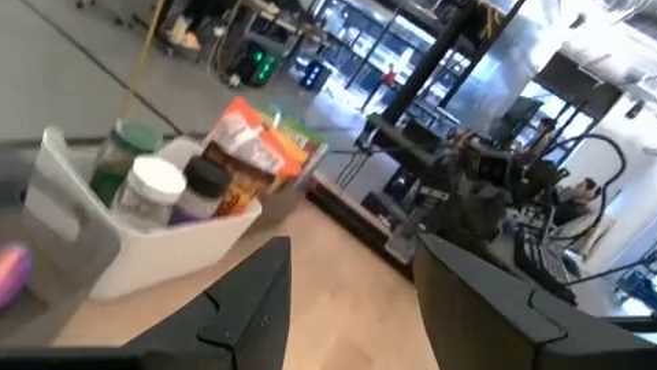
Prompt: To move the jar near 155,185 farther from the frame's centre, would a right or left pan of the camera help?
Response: right

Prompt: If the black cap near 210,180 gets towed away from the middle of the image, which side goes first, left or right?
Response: left

